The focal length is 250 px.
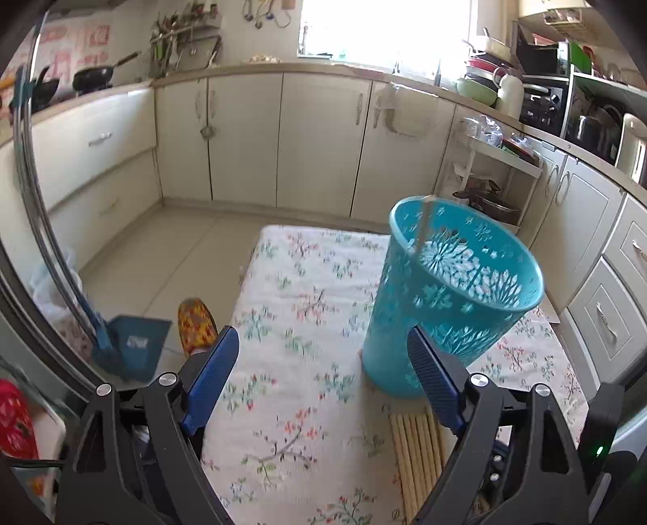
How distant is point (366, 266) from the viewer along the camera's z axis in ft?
1.192

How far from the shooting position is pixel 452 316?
0.122 m

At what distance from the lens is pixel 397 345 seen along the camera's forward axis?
0.170 m

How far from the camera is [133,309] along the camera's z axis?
0.708 meters

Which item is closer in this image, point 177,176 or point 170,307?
point 170,307

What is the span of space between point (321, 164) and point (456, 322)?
1.038 m

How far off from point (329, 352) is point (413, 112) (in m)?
0.876

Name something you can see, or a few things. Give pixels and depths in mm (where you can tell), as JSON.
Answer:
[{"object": "teal perforated basket", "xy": [449, 295], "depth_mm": 117}, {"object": "slipper", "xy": [196, 323], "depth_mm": 570}, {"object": "dustpan", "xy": [134, 347], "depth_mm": 571}, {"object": "blurred chopstick", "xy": [425, 222]}, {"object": "floral tablecloth", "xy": [299, 323], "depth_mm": 272}]

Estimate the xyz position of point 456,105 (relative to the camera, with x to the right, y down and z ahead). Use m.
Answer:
(0.567, -0.664, 0.780)

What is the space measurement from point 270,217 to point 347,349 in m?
1.090

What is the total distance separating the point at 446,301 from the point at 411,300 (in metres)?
0.025

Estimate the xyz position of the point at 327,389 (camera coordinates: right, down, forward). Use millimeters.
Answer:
(5, 121, 214)

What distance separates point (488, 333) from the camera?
12.1 cm

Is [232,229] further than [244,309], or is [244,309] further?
[232,229]

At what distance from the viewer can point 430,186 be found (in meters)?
1.027

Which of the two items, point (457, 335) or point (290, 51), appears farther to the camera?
point (290, 51)

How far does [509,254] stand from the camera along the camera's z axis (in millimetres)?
170

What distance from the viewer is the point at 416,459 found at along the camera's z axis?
0.158m
